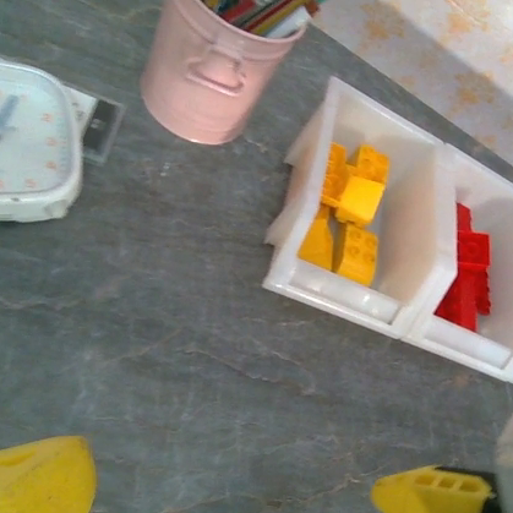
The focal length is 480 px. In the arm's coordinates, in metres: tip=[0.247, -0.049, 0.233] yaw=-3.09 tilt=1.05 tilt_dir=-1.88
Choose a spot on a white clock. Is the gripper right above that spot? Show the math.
White clock: at (5, 129)
Where the gripper would land: (114, 510)
Gap right in the image ≈ -0.107 m
Gap up in the image ≈ 0.198 m
Image right, in the arm's axes = (cos(yaw), sin(yaw)) = (cos(-3.09), sin(-3.09)) = (-0.999, -0.052)
Image up, in the arm's axes = (-sin(yaw), cos(yaw)) = (0.052, -0.999)
Move = gap right × image right + gap up × image up = -0.107 × (-0.999, -0.052) + 0.198 × (0.052, -0.999) = (0.117, -0.192) m
New position = tip + move = (0.247, -0.049) + (0.117, -0.192) = (0.364, -0.241) m
Distance to move = √(0.117² + (-0.192)²) = 0.225 m
Lined up (within 0.02 m)? 0.225 ≥ 0.02, so no
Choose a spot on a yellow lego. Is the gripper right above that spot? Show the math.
Yellow lego: at (356, 243)
Where the gripper would land: (114, 510)
Gap right in the image ≈ 0.149 m
Gap up in the image ≈ 0.208 m
Image right, in the arm's axes = (cos(yaw), sin(yaw)) = (cos(-3.09), sin(-3.09)) = (-0.999, -0.052)
Image up, in the arm's axes = (-sin(yaw), cos(yaw)) = (0.052, -0.999)
Move = gap right × image right + gap up × image up = 0.149 × (-0.999, -0.052) + 0.208 × (0.052, -0.999) = (-0.138, -0.216) m
New position = tip + move = (0.247, -0.049) + (-0.138, -0.216) = (0.109, -0.265) m
Distance to move = √((-0.138)² + (-0.216)²) = 0.256 m
Lined up (within 0.02 m)? 0.256 ≥ 0.02, so no
